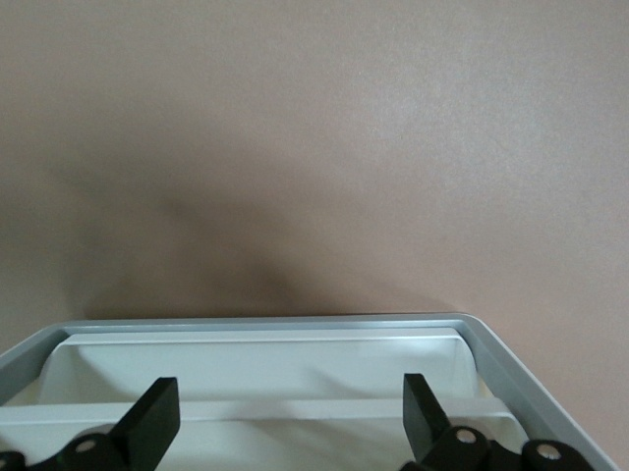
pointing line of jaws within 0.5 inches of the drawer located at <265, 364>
no

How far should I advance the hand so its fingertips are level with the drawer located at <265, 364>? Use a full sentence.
The approach depth from the fingertips to the drawer located at <265, 364> is about 70 millimetres.

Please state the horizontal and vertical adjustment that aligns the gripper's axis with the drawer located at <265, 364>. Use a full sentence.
To line the gripper up with the drawer located at <265, 364> in its own frame, it should move 22 millimetres to the left and 22 millimetres down.

